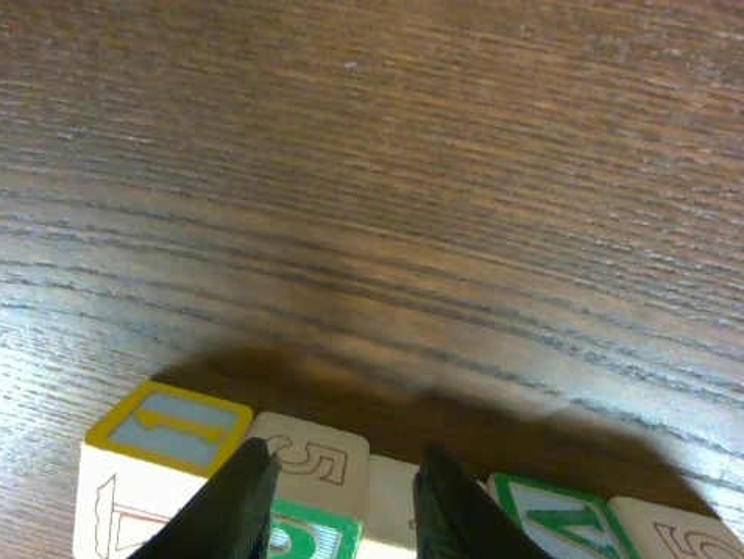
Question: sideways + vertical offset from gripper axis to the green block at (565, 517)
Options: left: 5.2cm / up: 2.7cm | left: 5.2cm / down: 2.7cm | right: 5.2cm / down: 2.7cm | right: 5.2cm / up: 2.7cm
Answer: right: 5.2cm / down: 2.7cm

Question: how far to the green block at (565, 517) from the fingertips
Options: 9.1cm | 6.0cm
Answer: 6.0cm

